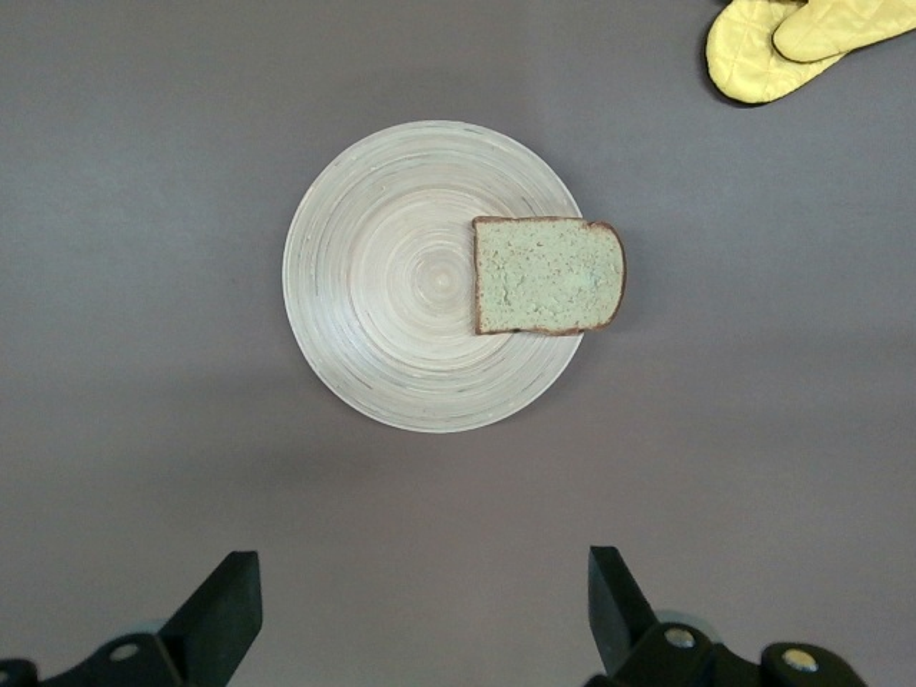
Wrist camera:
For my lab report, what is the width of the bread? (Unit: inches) 5.5
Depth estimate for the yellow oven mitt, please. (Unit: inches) 20.0
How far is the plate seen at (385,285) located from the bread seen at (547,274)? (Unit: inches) 6.5
